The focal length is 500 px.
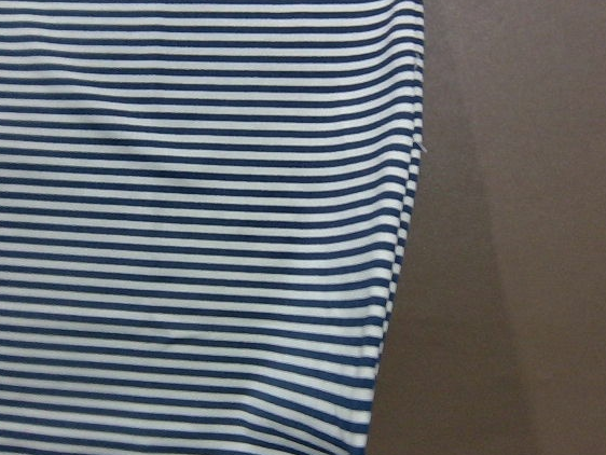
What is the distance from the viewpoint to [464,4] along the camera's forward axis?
20.4cm

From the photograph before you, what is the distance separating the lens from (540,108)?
200 mm

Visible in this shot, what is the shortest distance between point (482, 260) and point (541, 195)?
0.035m

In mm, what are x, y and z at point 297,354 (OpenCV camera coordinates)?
(-2, 46, 181)

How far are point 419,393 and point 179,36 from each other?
0.178 m

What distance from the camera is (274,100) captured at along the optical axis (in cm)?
20.4

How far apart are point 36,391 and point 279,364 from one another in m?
0.095

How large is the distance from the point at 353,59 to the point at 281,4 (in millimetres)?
40

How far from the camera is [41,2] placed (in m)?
0.216

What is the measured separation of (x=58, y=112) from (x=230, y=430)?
0.145m

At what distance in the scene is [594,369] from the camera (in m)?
0.195

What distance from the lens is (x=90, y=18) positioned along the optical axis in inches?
8.46

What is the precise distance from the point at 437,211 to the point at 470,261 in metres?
0.024

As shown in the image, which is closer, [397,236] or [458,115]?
[397,236]

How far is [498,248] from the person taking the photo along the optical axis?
19.9 cm

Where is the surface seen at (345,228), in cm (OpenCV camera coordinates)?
(1.6, 0.0, 19.0)

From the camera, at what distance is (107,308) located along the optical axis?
196 mm

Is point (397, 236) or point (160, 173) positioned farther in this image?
point (160, 173)

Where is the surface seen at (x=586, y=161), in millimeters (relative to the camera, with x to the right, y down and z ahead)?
(114, -27, 198)

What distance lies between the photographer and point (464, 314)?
0.199m
